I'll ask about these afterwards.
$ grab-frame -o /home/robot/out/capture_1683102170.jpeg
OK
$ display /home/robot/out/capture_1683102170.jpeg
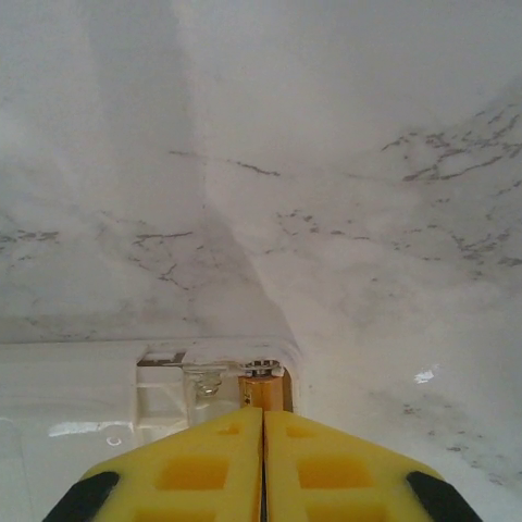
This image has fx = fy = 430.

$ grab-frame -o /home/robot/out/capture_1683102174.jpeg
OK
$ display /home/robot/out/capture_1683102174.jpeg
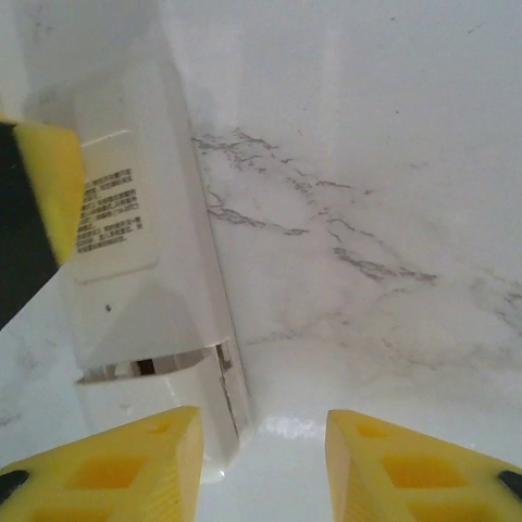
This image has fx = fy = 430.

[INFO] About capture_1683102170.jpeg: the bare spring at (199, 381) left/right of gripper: left
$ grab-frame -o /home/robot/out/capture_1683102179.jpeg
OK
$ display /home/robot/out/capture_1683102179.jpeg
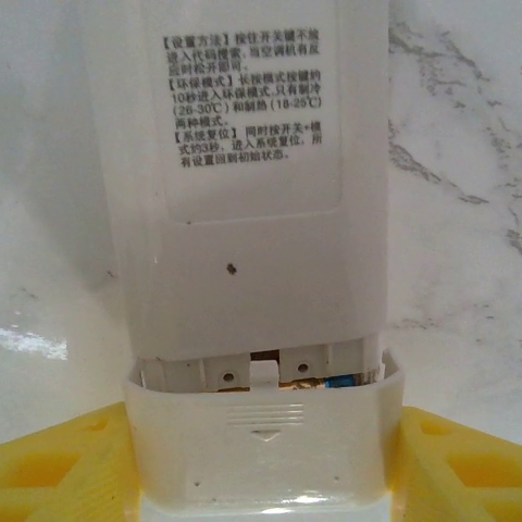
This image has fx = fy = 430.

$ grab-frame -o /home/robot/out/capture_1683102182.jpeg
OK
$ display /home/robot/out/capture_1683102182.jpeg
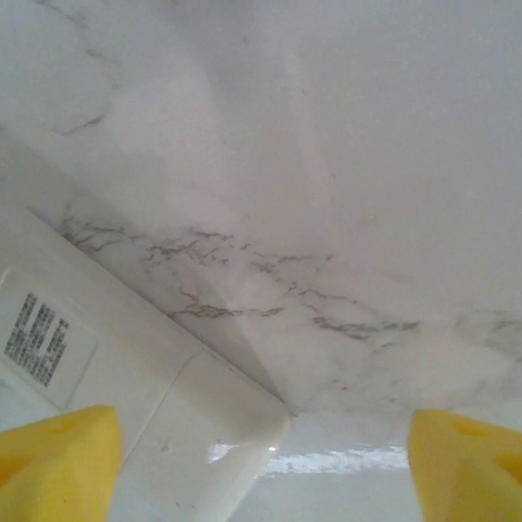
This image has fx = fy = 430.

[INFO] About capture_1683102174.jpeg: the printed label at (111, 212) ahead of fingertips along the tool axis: 2.1 inches
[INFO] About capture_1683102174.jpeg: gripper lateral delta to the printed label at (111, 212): left 1.8 inches
